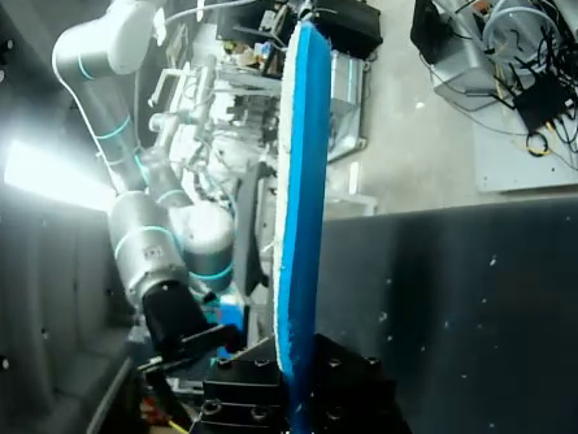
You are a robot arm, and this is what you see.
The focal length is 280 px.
Give me the depth of the insole near 300,178.
a: 0.040 m
b: 0.024 m
c: 0.066 m
Answer: c
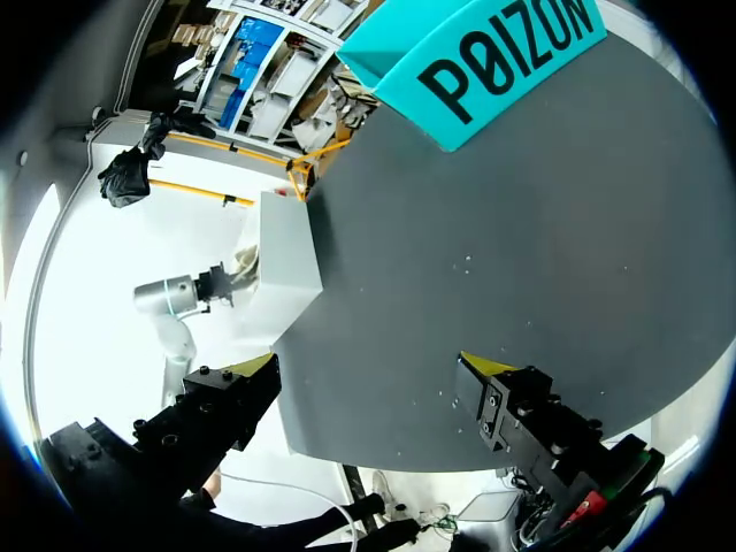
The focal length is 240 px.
Give me the depth of the point at 163,255.
a: 1.302 m
b: 2.083 m
c: 3.333 m
d: 0.814 m
Answer: a
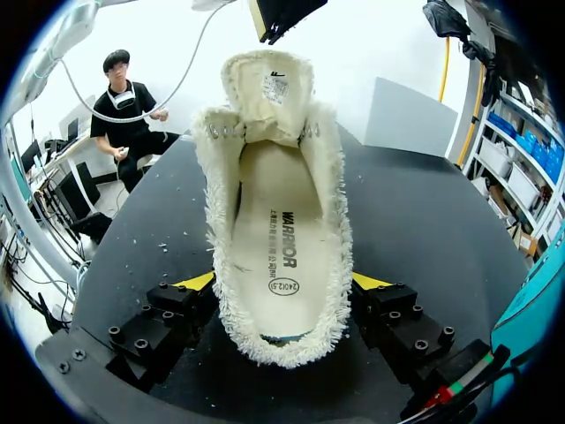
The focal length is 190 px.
Give me the depth of the point at 174,247.
a: 0.085 m
b: 0.140 m
Answer: b
